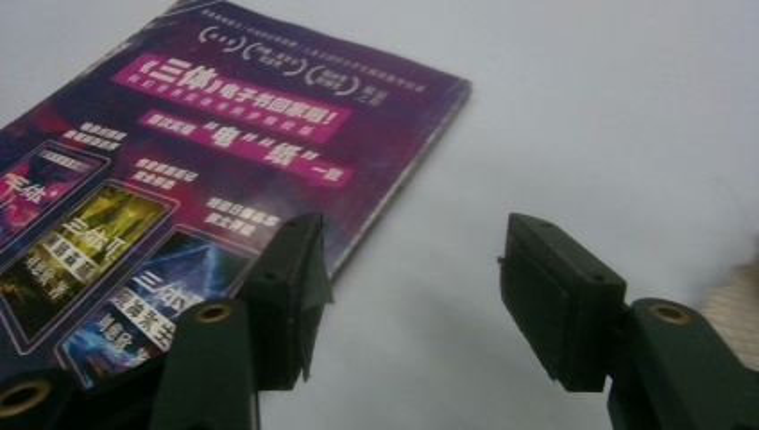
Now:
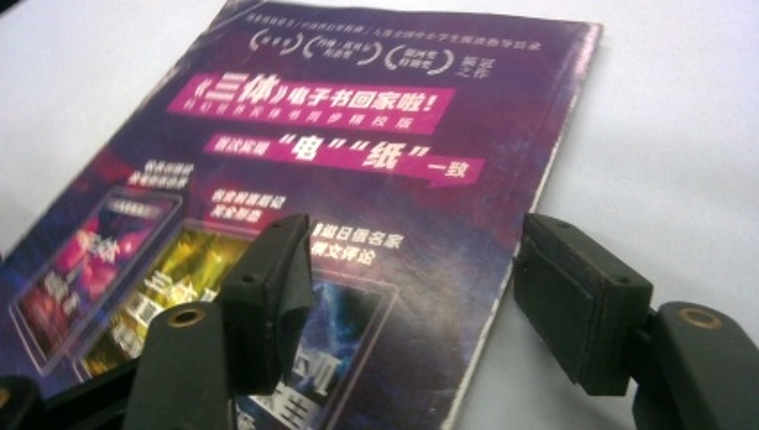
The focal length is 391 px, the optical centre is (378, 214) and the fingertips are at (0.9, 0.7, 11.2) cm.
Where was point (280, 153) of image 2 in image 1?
[202, 136]
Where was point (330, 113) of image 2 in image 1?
[250, 111]
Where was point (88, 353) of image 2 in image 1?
[2, 276]
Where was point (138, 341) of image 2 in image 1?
[49, 271]
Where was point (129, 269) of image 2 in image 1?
[51, 211]
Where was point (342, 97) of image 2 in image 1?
[264, 100]
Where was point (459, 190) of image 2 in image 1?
[329, 191]
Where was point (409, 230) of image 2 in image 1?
[284, 214]
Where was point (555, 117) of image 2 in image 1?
[414, 147]
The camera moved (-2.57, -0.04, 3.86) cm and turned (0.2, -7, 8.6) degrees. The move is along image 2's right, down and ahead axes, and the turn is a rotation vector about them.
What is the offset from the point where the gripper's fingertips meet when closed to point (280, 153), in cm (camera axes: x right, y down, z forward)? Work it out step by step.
In image 1: (202, 136)
Lens distortion: small
Corrected for the turn = (202, 136) rotated by (-0.2, 7, -8.6) degrees = (248, 163)
Disparity in x = 248 - 280 = -32 px
Pixels from centre = 248 - 378 = -130 px
Depth = (focal length * move right - pixels from centre * move ahead) / disparity = (391 * (-2.57) - (-130) * 3.86) / (-32) = (-1004.87 - (-501.8)) / (-32) = -503.07 / (-32) = 15.7 cm
Right of the camera = (x - centre x) * depth / focal length = (280 - 378) * 15.7 / 391 = -3.9 cm
Down from the camera = (y - centre y) * depth / focal length = (153 - 214) * 15.7 / 391 = -2.4 cm
Offset = (right, down, depth) - fingertips = (-3.9, -2.4, 15.7) - (0.9, 0.7, 11.2) = (-4.8, -3.1, 4.5) cm
Between the fingers? no
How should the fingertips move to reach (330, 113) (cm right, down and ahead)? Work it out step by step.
In image 1: (250, 111)
Lens distortion: small
Corrected for the turn = (250, 111) rotated by (-0.2, 7, -8.6) degrees = (288, 132)
Disparity in x = 288 - 330 = -42 px
Pixels from centre = 288 - 378 = -90 px
Depth = (focal length * move right - pixels from centre * move ahead) / disparity = (391 * (-2.57) - (-90) * 3.86) / (-42) = (-1004.87 - (-347.4)) / (-42) = -657.47 / (-42) = 15.7 cm
Right of the camera = (x - centre x) * depth / focal length = (330 - 378) * 15.7 / 391 = -1.9 cm
Down from the camera = (y - centre y) * depth / focal length = (113 - 214) * 15.7 / 391 = -4.1 cm
Offset = (right, down, depth) - fingertips = (-1.9, -4.1, 15.7) - (0.9, 0.7, 11.2) = (-2.8, -4.8, 4.5) cm
Between the fingers? no
